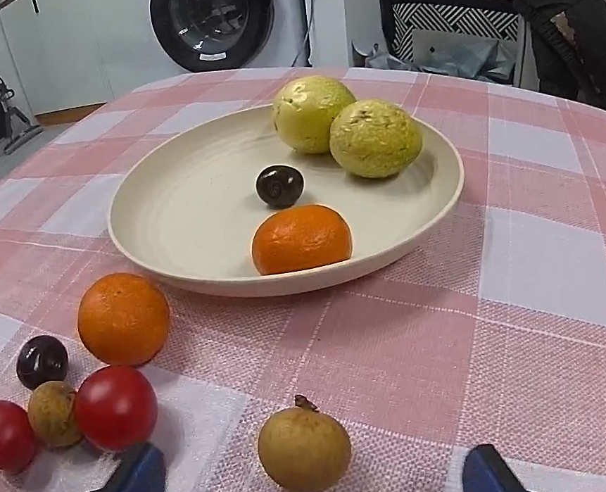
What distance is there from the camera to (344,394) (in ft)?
0.490

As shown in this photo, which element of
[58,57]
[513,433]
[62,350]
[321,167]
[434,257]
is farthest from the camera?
[58,57]

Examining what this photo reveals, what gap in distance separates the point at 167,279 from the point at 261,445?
87 mm

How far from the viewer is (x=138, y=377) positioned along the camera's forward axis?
14.0 cm

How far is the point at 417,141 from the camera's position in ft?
0.790

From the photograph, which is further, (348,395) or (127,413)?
(348,395)

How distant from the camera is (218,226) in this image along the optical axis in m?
0.238

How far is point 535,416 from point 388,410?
0.183 ft

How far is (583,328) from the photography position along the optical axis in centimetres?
15.9

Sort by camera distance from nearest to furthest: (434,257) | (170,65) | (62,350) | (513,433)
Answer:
(513,433)
(62,350)
(434,257)
(170,65)

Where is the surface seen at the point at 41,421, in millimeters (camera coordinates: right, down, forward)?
(-100, 61, 131)

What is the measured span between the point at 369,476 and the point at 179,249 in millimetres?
153

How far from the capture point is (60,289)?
22.2 centimetres

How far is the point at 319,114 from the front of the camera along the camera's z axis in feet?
0.846

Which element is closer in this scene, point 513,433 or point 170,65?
point 513,433

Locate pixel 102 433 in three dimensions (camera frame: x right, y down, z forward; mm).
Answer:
(-70, 60, 125)

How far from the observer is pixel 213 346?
175 millimetres

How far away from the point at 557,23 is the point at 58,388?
1.000m

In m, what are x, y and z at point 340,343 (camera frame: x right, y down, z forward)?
(0.015, 0.039, 0.169)

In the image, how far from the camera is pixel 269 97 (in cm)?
41.7

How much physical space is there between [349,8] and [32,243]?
1.293m

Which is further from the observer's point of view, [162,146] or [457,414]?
[162,146]

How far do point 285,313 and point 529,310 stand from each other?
0.109 metres
